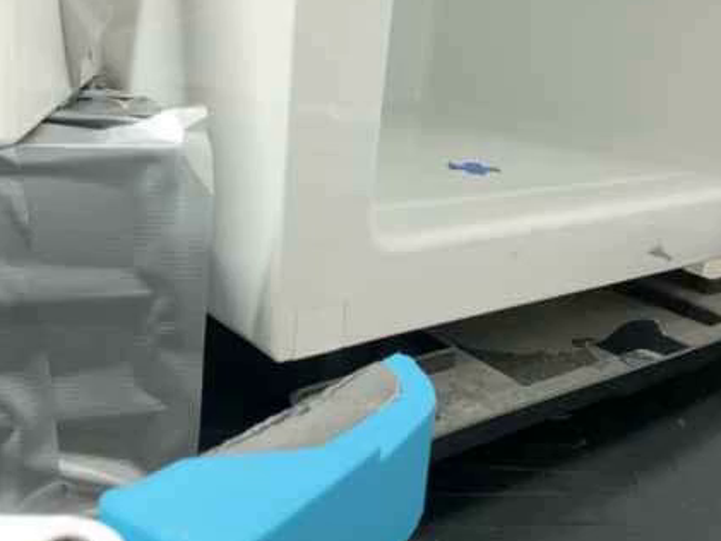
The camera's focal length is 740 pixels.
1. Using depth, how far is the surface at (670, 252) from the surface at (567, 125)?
That's roughly 0.142 m.
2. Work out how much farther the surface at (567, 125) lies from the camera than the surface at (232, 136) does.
0.241 m, approximately.
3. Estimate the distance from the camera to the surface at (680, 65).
Around 0.411 m.
